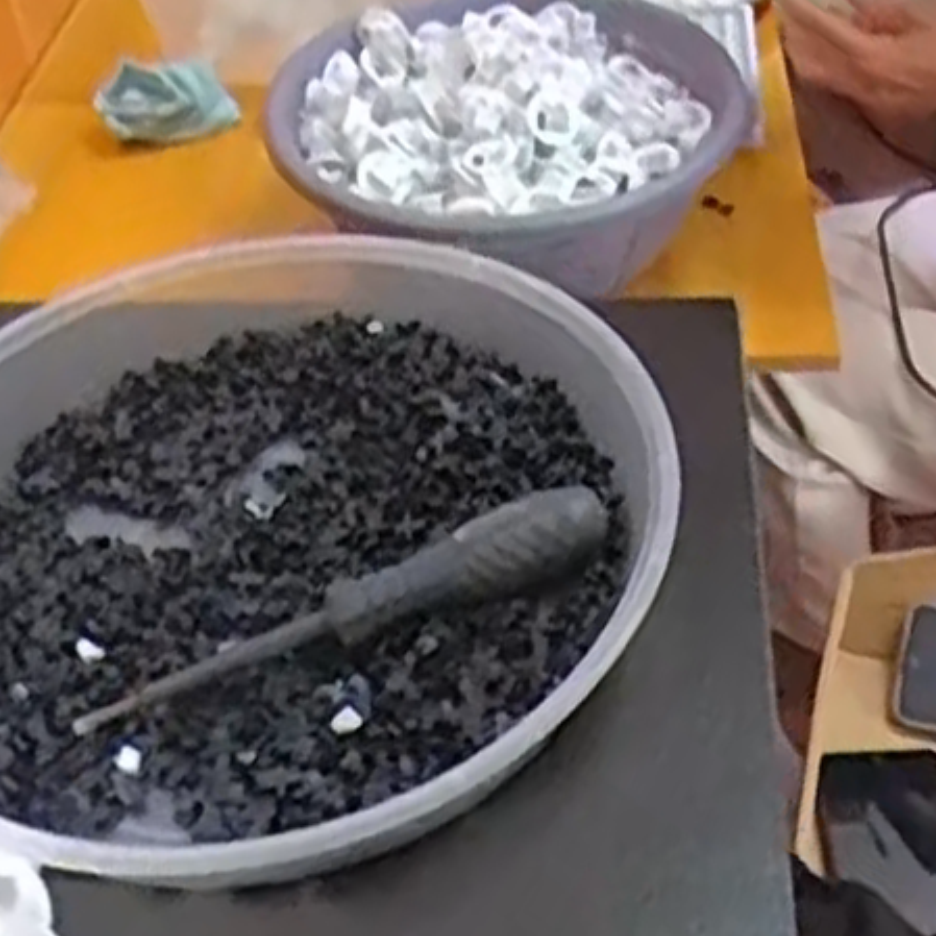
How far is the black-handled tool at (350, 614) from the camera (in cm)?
39.4
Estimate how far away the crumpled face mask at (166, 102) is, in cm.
107.2
